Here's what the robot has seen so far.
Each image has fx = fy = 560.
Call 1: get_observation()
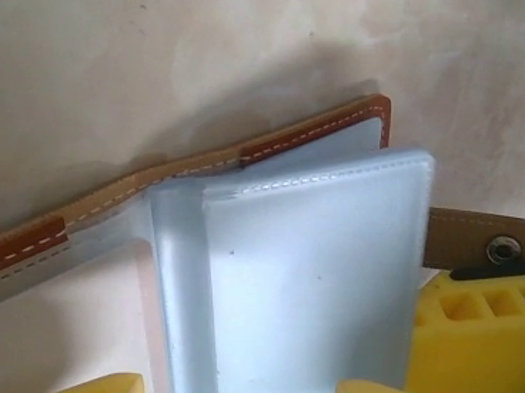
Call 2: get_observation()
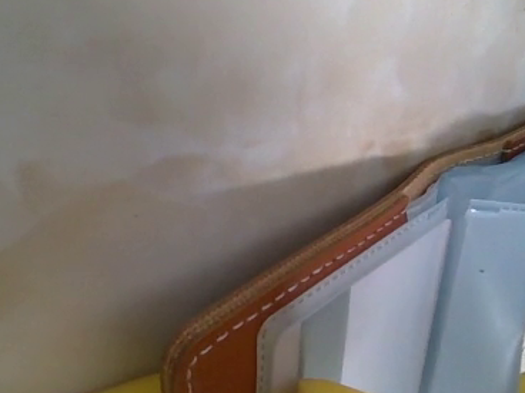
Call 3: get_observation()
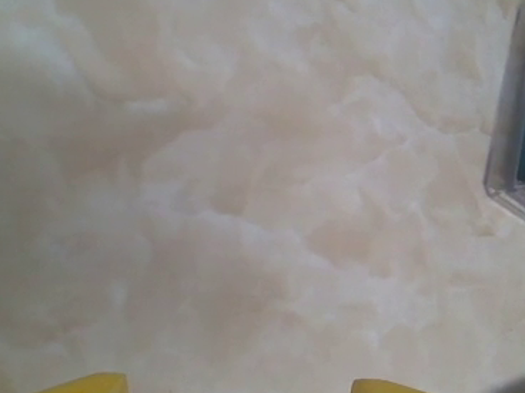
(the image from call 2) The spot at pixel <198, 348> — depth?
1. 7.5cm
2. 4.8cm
1.
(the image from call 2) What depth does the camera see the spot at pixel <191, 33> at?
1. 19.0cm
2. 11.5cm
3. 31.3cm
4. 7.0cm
4.
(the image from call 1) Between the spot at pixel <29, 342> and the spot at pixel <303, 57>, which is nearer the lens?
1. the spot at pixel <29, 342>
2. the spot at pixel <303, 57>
1.
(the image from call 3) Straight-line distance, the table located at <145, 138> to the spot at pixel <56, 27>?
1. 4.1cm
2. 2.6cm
1.
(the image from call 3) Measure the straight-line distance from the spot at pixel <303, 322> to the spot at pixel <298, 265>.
1.8cm
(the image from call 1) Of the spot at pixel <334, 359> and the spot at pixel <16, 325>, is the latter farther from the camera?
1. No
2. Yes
1.
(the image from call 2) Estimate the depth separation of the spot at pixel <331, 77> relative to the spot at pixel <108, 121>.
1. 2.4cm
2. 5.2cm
1.
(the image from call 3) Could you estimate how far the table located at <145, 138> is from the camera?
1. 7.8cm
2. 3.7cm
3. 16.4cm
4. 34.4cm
3.
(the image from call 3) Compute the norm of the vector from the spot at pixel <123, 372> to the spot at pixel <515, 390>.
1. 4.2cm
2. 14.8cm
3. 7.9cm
2.
